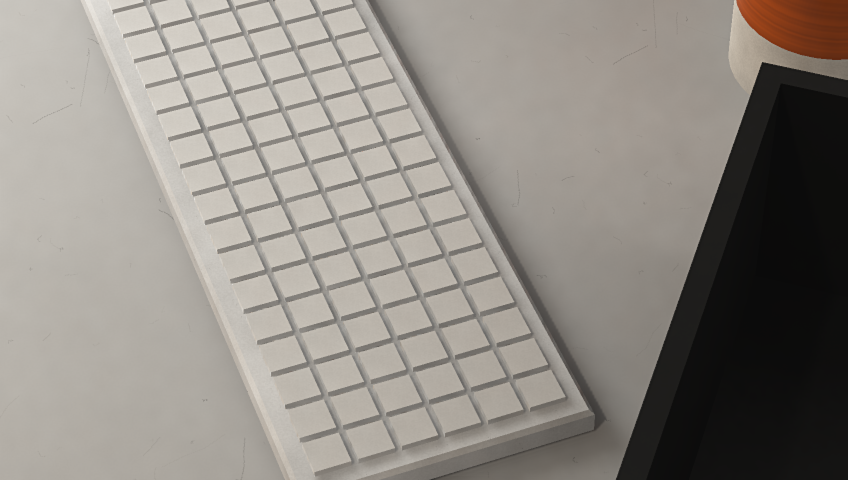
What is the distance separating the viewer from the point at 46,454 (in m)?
1.036

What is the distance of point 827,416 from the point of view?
104.3 cm

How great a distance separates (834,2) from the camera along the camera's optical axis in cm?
111.6

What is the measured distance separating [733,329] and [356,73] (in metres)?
0.231

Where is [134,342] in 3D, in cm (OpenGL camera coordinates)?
(-12.6, -4.5, -107.9)

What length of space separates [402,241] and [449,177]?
0.048 m

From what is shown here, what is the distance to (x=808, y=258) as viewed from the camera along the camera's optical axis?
1080mm

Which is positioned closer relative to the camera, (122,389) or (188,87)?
(122,389)

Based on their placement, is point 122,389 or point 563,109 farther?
point 563,109

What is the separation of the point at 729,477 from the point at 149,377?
0.251 m

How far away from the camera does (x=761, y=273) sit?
109.7cm

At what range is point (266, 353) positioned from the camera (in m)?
1.051

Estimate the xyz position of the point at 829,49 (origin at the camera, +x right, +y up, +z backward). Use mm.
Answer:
(186, 88, -1137)

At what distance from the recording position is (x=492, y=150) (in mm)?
1159

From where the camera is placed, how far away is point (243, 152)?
1.135 metres

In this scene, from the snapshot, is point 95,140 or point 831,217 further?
point 95,140

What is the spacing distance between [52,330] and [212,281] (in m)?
0.073
